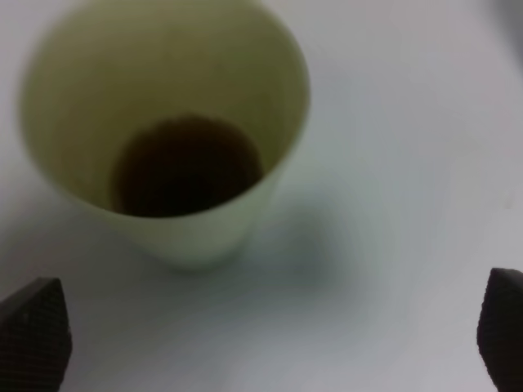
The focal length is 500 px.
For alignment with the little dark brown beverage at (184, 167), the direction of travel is left.
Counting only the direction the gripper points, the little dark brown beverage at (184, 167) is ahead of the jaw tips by 11 cm.
